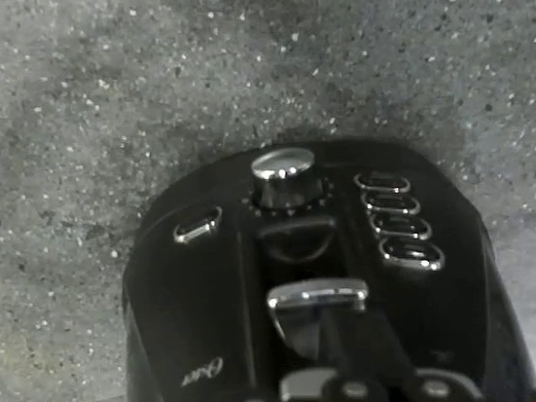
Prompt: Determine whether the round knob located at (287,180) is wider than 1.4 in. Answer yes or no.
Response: No.

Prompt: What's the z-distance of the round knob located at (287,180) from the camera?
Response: 251 mm.

